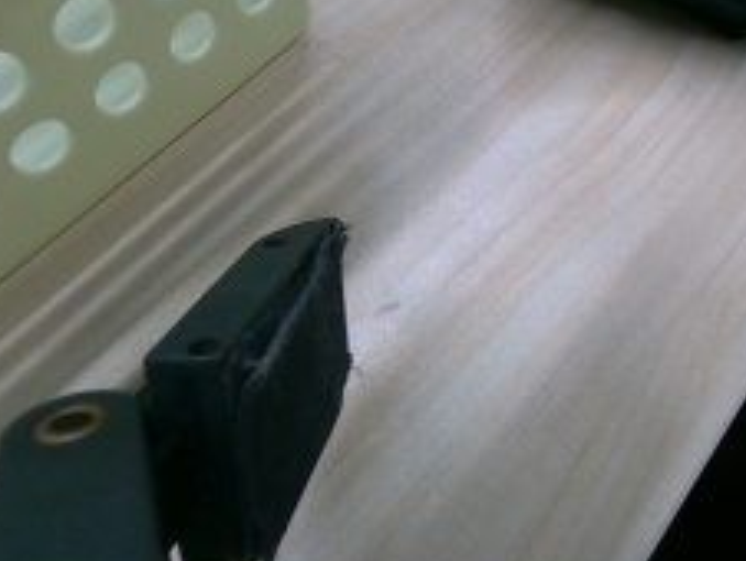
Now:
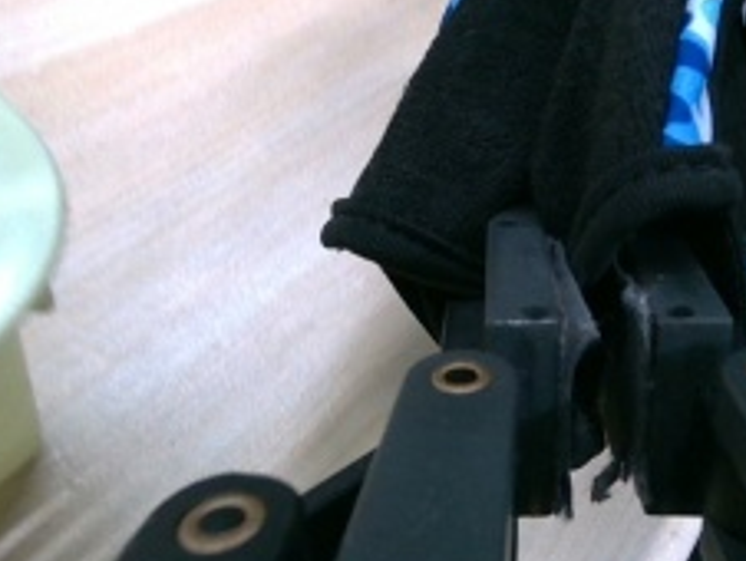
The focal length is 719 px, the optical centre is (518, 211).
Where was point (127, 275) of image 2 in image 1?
out of view
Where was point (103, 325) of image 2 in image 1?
out of view
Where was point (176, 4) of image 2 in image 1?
out of view
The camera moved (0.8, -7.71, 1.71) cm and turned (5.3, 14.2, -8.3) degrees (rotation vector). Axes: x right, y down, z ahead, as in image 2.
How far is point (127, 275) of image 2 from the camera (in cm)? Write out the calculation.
Match in image 1: out of view, so can't triangulate
Estimated depth ~ 15.2 cm
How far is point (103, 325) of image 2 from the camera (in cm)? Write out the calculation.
Match in image 1: out of view, so can't triangulate
Estimated depth ~ 14.5 cm
